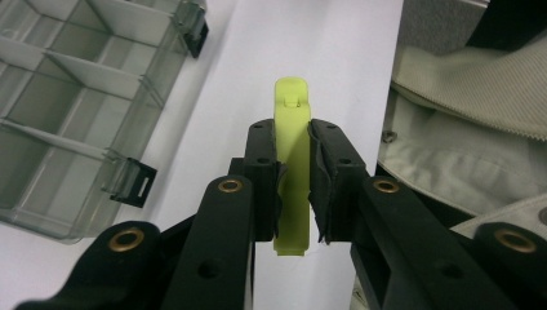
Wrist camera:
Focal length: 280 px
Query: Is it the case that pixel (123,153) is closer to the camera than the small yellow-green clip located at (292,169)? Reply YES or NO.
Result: NO
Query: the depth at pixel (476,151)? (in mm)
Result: The depth of pixel (476,151) is 202 mm.
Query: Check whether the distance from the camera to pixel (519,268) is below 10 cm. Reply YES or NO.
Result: YES
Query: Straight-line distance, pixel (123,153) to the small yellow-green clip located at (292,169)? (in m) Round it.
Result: Pixel (123,153) and the small yellow-green clip located at (292,169) are 0.12 m apart.
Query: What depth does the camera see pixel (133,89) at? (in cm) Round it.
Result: Pixel (133,89) is at a depth of 19 cm.
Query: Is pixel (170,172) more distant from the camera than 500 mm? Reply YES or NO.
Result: NO
